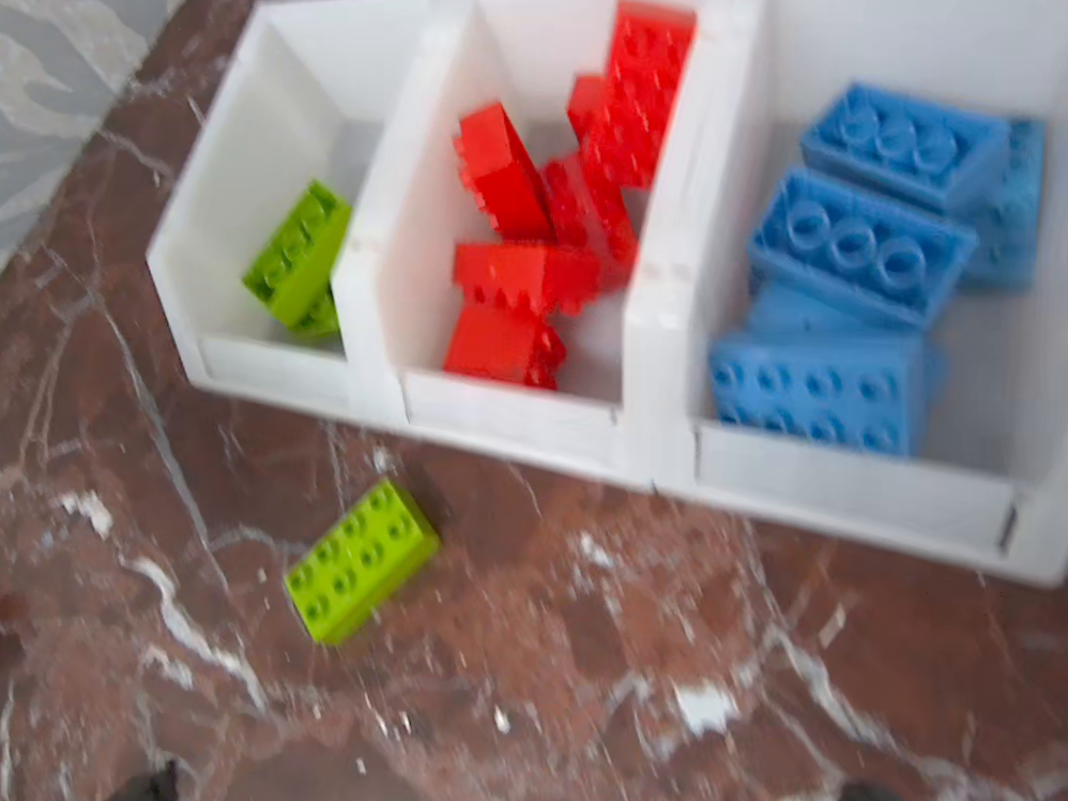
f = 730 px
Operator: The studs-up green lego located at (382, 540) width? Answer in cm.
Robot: 3.7cm
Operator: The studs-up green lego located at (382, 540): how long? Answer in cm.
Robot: 6.6cm
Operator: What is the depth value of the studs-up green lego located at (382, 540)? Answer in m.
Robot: 0.310m
